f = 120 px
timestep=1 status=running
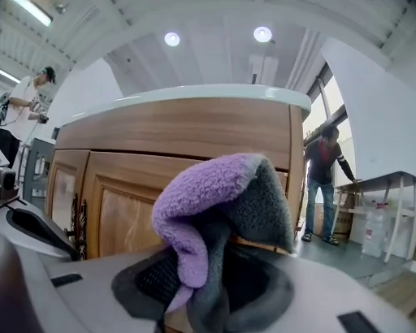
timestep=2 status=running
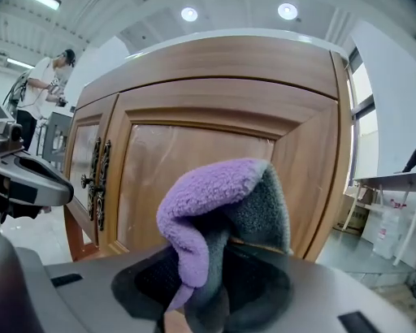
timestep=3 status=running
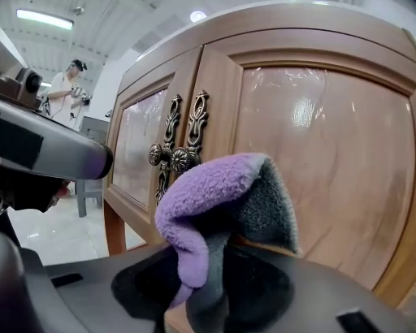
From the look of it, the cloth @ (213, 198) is 4.8 centimeters from the camera.
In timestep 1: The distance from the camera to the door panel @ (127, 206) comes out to 12.7 centimeters.
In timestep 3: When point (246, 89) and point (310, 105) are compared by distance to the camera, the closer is point (310, 105).
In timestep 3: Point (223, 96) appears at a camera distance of 10.5 centimeters.
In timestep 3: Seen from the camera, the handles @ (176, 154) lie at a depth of 10.2 centimeters.
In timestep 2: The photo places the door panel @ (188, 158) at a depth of 11.5 centimeters.
